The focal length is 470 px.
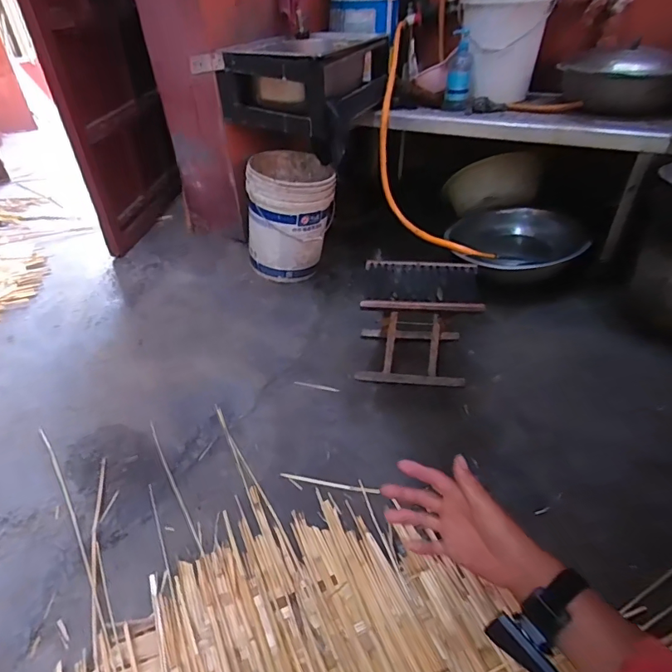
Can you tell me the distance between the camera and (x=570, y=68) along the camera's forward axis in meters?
2.416

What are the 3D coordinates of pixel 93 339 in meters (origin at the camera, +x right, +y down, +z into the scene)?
(-0.771, 0.013, 1.458)

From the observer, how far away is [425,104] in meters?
2.254

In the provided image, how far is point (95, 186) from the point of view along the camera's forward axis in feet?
5.805

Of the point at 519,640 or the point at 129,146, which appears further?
the point at 129,146

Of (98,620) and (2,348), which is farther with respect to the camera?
(2,348)

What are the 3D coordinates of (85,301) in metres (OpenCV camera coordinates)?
(-0.899, -0.121, 1.653)

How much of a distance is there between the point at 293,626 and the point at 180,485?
0.430 meters

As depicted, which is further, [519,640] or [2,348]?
[2,348]

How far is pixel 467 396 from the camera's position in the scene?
1357 mm

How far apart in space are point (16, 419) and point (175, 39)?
1.376 meters

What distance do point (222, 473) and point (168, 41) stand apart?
4.990ft

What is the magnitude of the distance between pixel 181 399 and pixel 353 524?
0.597m

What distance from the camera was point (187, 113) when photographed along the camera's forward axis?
72.69 inches

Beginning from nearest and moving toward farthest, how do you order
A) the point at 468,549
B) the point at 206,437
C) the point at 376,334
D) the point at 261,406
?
the point at 468,549
the point at 206,437
the point at 261,406
the point at 376,334

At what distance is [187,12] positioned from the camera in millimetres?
1593

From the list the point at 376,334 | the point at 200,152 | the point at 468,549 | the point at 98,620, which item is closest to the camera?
the point at 468,549

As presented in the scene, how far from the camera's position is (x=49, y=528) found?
984mm

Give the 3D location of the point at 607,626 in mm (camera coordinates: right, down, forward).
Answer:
(231, 249, 412)

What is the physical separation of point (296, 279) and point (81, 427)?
97.1 centimetres

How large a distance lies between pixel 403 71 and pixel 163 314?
5.802 ft

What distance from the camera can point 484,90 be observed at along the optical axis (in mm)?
2243

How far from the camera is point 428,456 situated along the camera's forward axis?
3.914 ft
